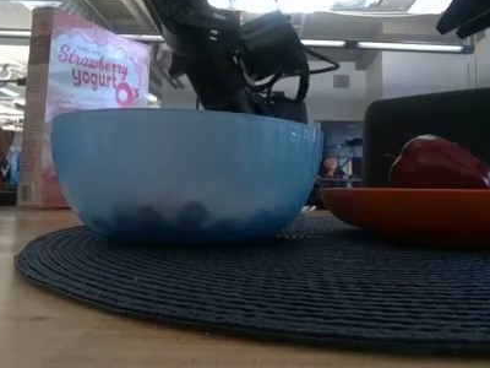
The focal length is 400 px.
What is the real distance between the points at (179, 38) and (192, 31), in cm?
1.7
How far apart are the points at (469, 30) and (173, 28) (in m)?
0.327
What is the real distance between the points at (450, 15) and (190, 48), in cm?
27.1
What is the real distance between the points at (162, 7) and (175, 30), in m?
0.027
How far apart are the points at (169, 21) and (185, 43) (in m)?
0.027
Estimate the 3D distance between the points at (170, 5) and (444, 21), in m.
0.278
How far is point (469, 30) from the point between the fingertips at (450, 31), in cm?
4.1
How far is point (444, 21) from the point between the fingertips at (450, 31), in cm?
4.5
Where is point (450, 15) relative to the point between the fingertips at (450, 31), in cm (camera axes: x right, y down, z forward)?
-2.0, -0.2, -4.5
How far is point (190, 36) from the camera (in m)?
0.432
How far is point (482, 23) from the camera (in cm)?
44.1
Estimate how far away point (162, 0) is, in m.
0.424
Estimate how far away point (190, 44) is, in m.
0.438
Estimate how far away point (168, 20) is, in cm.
42.4
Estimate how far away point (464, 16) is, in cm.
37.0
